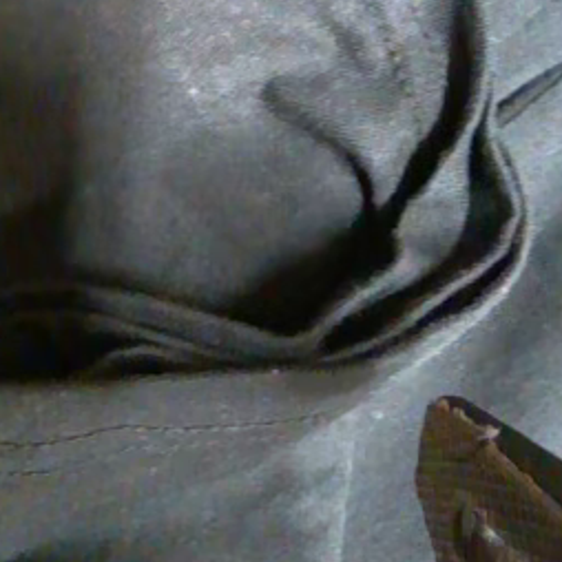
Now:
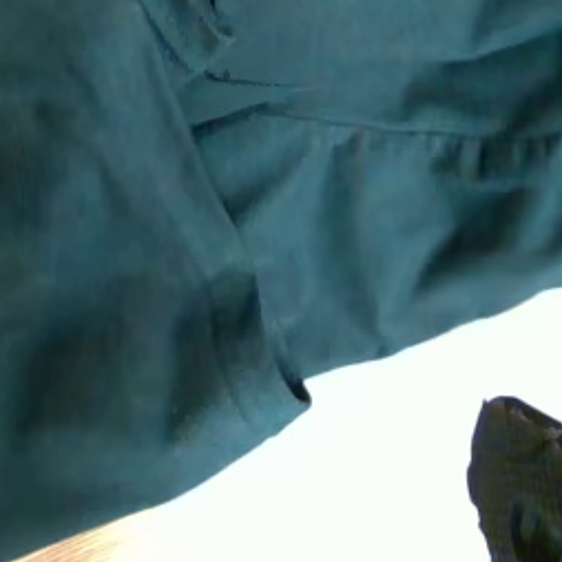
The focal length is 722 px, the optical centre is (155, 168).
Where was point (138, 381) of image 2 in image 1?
hidden
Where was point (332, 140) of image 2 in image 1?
out of view
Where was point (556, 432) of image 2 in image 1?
on the gripper
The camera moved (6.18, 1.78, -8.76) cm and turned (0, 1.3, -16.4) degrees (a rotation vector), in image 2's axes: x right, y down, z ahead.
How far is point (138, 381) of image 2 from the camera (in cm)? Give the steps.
Match in image 1: hidden, so can't triangulate
Estimated depth ≈ 25.2 cm
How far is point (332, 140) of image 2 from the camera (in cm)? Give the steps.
Match in image 1: out of view, so can't triangulate
Estimated depth ≈ 24.1 cm
